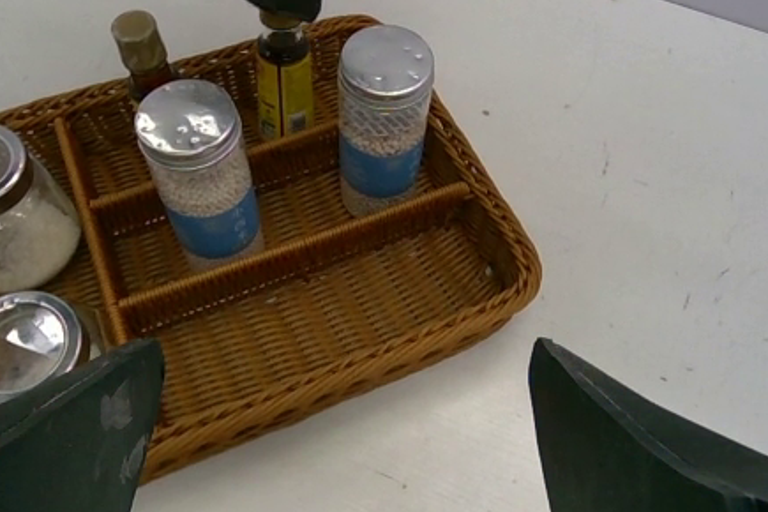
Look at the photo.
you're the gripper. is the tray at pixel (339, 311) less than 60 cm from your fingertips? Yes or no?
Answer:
Yes.
